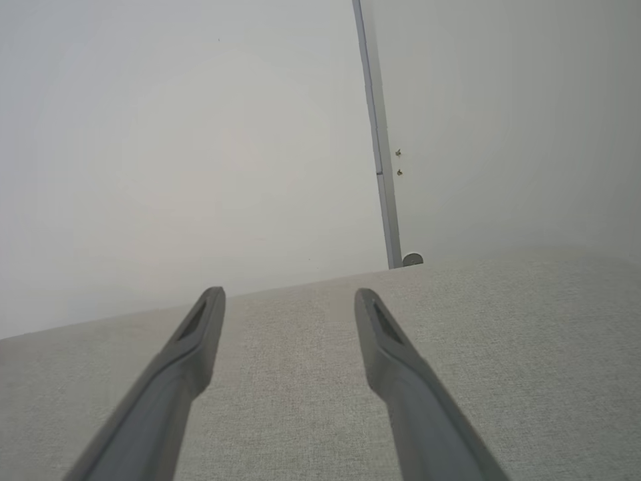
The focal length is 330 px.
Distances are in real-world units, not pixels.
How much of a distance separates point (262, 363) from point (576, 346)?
277 mm

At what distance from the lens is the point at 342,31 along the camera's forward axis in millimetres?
520

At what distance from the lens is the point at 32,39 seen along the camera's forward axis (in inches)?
19.38

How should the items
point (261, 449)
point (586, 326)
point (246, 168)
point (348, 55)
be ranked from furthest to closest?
point (246, 168) > point (348, 55) > point (586, 326) > point (261, 449)

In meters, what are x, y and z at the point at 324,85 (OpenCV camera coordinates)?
(0.007, -0.257, 0.552)

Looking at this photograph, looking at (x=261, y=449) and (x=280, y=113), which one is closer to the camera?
(x=261, y=449)

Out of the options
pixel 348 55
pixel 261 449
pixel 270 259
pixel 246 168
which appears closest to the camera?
pixel 261 449

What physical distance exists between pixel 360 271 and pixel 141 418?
2.142 feet

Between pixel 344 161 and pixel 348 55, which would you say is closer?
pixel 348 55

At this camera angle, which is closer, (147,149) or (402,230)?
(147,149)

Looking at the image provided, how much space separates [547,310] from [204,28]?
601 mm

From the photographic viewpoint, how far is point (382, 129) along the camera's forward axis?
627mm

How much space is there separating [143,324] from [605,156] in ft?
2.942

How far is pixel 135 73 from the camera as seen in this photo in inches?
20.82

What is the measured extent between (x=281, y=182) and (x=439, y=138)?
31.8 cm

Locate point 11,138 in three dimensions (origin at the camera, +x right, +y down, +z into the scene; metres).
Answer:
(-0.588, -0.196, 0.559)

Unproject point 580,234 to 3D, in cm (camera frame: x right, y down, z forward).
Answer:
(56.5, -1.2, 76.5)

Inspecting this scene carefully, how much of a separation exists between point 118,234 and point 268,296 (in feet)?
1.360

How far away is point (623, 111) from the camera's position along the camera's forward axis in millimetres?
651

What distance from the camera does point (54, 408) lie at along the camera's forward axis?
0.314m

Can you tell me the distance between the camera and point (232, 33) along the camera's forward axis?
51.3cm

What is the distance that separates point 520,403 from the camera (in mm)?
251

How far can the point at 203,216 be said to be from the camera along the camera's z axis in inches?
25.39
